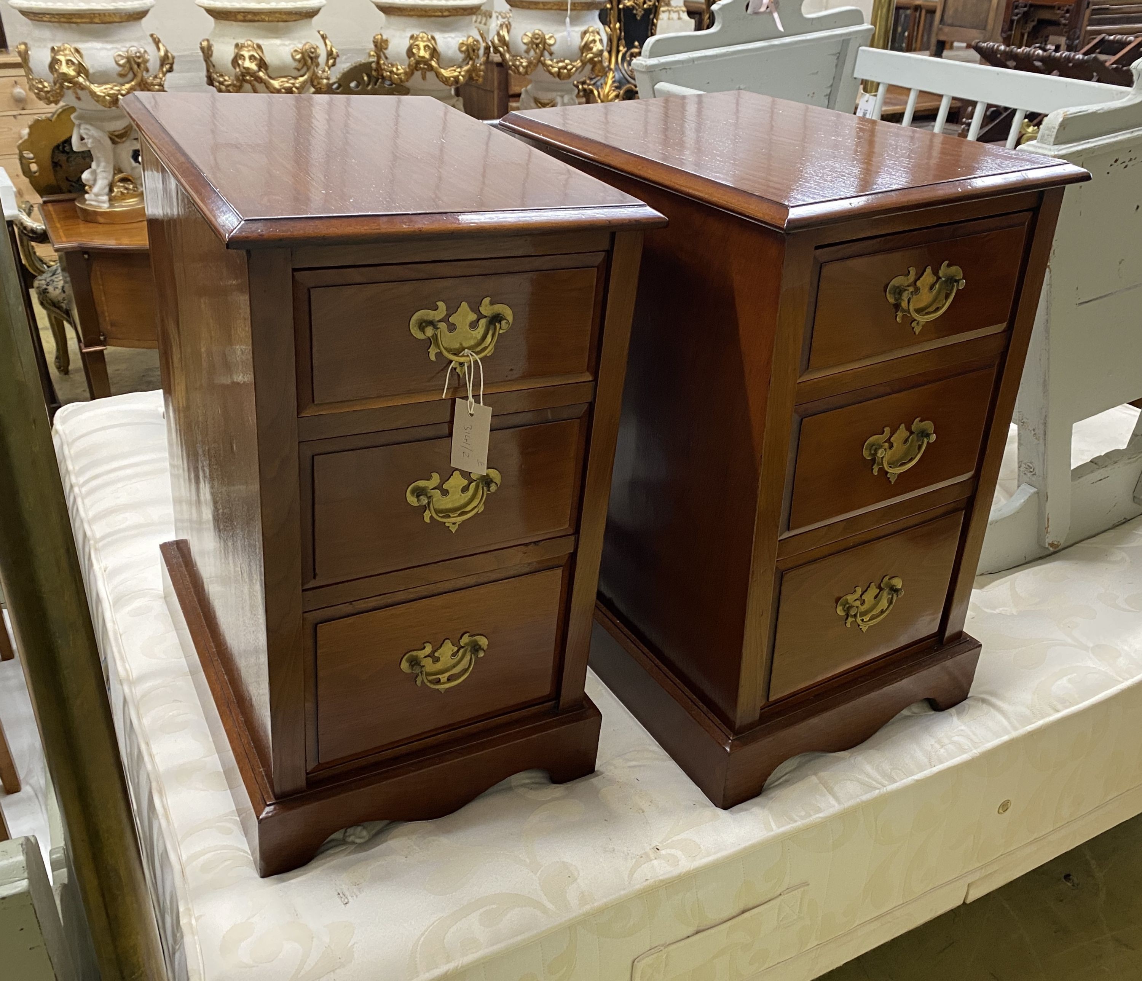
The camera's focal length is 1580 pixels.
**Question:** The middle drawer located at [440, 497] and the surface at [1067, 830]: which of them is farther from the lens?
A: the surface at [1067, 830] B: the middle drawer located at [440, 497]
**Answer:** A

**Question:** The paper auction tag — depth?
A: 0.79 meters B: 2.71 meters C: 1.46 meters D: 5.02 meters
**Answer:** C

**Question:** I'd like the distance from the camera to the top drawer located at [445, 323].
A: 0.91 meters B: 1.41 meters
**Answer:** B

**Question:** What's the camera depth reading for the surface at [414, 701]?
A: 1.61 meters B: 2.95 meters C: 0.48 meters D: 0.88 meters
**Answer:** A

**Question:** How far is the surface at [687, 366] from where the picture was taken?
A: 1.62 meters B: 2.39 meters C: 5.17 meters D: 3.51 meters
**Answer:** A

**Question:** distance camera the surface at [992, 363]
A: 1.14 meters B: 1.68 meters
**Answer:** B

